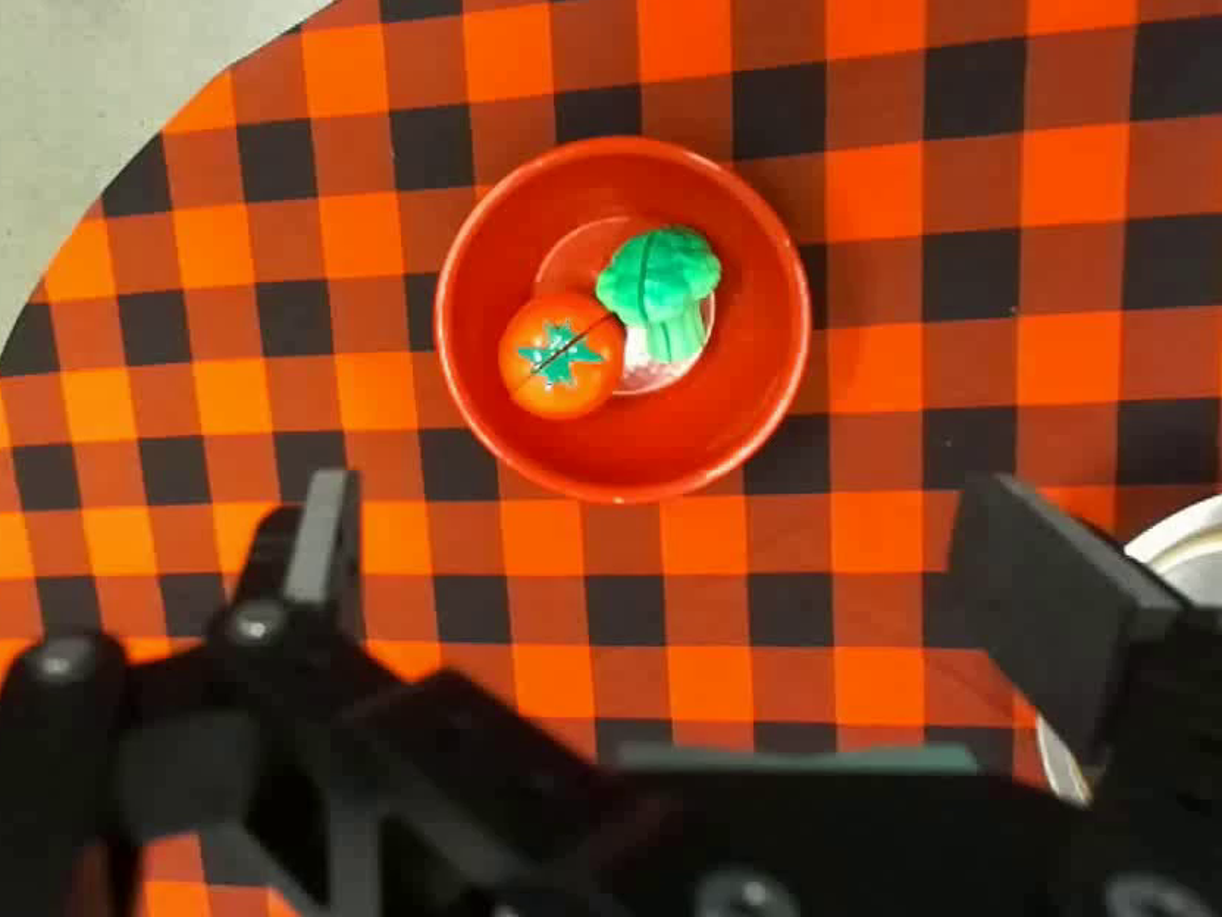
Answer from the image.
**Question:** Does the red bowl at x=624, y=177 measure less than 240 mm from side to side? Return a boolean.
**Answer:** true

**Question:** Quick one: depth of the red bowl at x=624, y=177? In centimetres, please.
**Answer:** 50.8 cm

